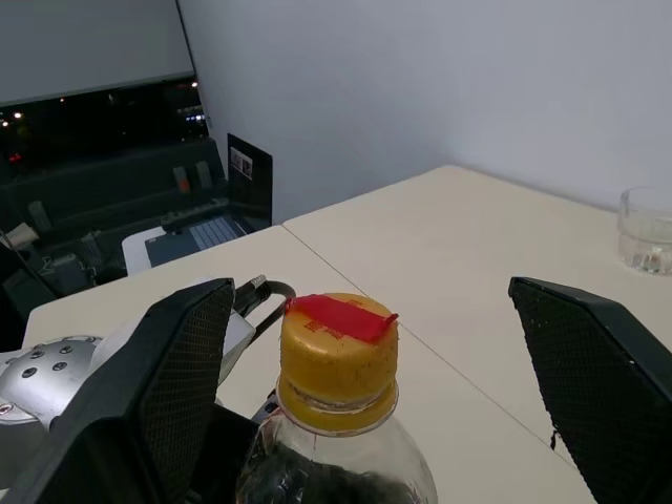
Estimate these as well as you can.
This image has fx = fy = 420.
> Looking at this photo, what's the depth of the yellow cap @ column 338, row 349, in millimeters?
83 mm or so.
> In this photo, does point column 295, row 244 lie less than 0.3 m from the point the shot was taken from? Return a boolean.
false
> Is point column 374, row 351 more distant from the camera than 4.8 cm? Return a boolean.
true
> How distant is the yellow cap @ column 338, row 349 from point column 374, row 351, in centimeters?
Approximately 0.7 cm.
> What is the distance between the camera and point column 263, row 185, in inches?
Roughly 34.5 in.
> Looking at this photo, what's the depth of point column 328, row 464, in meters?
The camera is 0.097 m from point column 328, row 464.
